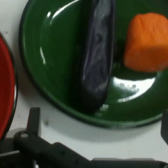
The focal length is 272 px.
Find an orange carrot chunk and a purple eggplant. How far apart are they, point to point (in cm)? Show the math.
Orange carrot chunk: at (150, 42), depth ≈ 29.4 cm
Purple eggplant: at (97, 48), depth ≈ 30.8 cm
Difference across the image ≈ 5.5 cm
Depth difference = 30.8 - 29.4 = 1.4 cm
Straight-line distance = √(difference across the image² + depth difference²) = √(5.5² + 1.4²) = 5.7 cm
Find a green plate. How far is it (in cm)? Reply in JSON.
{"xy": [50, 48], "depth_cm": 35.0}
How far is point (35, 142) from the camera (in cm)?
12.2
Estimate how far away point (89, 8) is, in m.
0.334
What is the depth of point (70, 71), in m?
0.340
